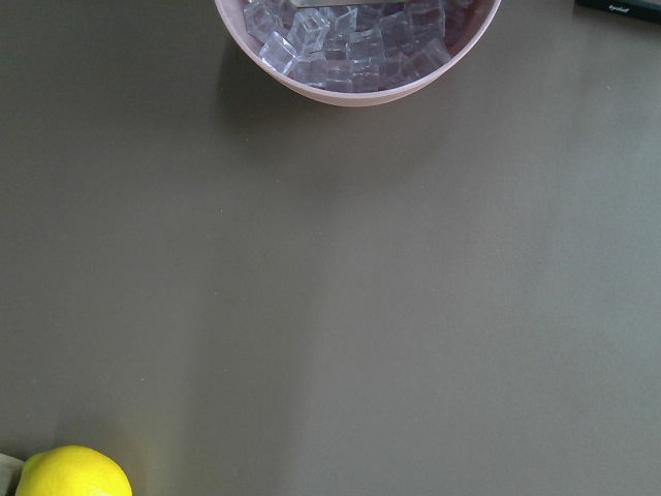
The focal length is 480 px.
**Which is closer to the camera if you compare the point at column 437, row 52 and the point at column 183, row 298?**
The point at column 437, row 52.

**I'd like to know the distance between the point at column 377, row 246 and the point at column 183, row 298. [centimeters]**
17.1 centimeters.

**What distance separates the point at column 497, row 226 from the camera in centimeters?**
40.1 centimeters.

